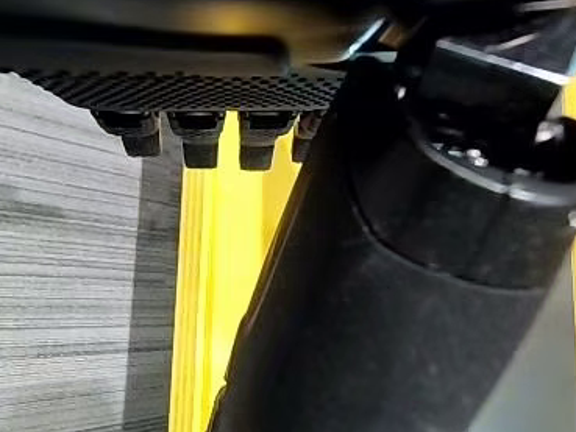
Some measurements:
Q1. How much greater is the camera distance to pixel [113, 354] than to pixel [437, 181]?
A1. 577 millimeters.

Q2. Which is nearer in depth, pixel [149, 56] or pixel [66, 320]?
A2. Pixel [149, 56].

Q3. How far does pixel [434, 331] sit from pixel [149, 56]?
A3. 53 millimeters.

Q4. I'm checking: pixel [434, 331] further than 30 millimeters from the camera? (yes/no)
A4. Yes.

Q5. How far is pixel [113, 354] to pixel [437, 181]?
A5. 661 millimeters.

Q6. How far off is pixel [164, 58] from pixel [66, 320]?
A6. 615 millimeters.

